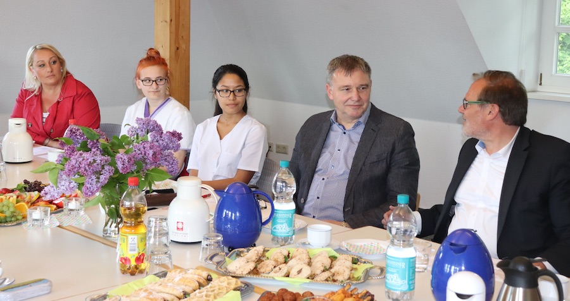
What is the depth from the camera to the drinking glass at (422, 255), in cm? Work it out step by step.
Edge pixels: (422, 239), (422, 272)
Real size across the view ≈ 9.8 cm
Size in the image = 272 - 239 = 33 px
Focal length ≈ 640 px
Depth = focal length · real size / size in the image = 640 · 9.8 / 33 = 190.1 cm
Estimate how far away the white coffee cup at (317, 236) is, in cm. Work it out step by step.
Edge pixels: (306, 236), (331, 236)
Real size across the view ≈ 7.8 cm
Size in the image = 331 - 306 = 25 px
Depth = focal length · real size / size in the image = 640 · 7.8 / 25 = 199.7 cm
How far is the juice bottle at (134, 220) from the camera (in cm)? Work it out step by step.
Edge pixels: (134, 176), (131, 275)
Real size across the view ≈ 28.2 cm
Size in the image = √((134 - 131)² + (275 - 176)²) = 99 px
Depth = focal length · real size / size in the image = 640 · 28.2 / 99 = 182.3 cm
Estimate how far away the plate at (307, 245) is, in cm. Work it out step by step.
Edge pixels: (295, 243), (338, 245)
Real size across the view ≈ 13.9 cm
Size in the image = √((338 - 295)² + (245 - 243)²) = 43 px
Depth = focal length · real size / size in the image = 640 · 13.9 / 43 = 206.9 cm
